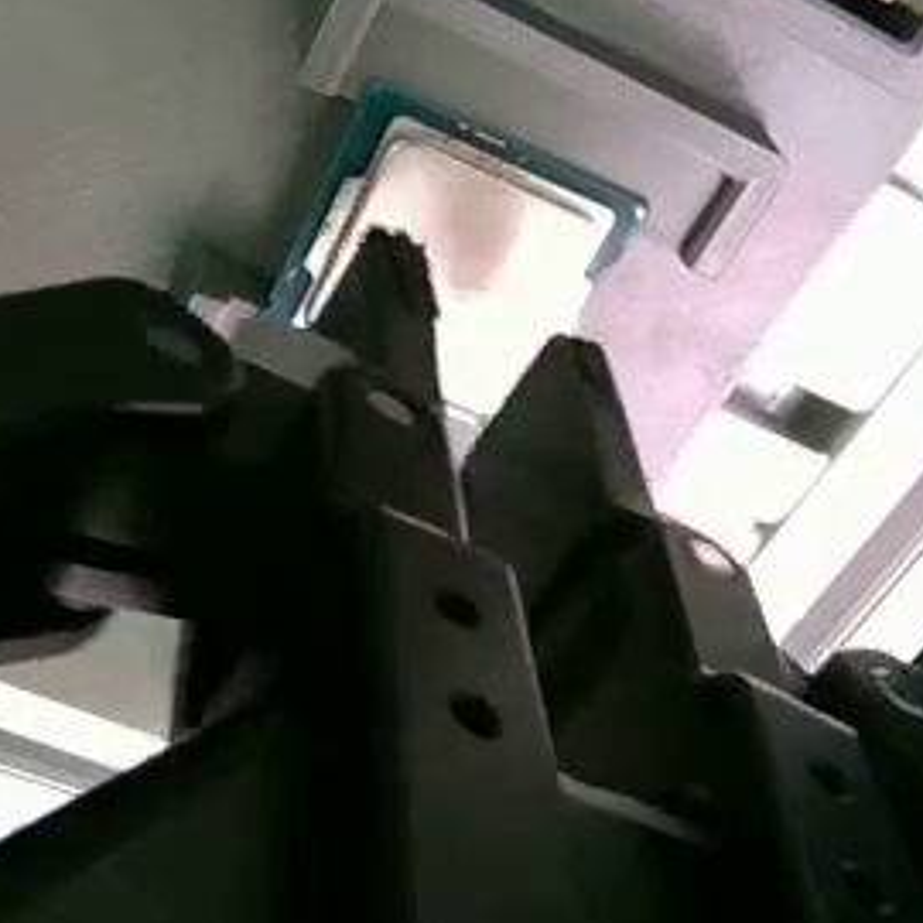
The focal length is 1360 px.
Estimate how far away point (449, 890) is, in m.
0.069
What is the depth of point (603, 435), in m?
0.139
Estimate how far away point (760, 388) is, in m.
0.201
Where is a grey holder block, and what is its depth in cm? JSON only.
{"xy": [415, 25], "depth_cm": 15.5}
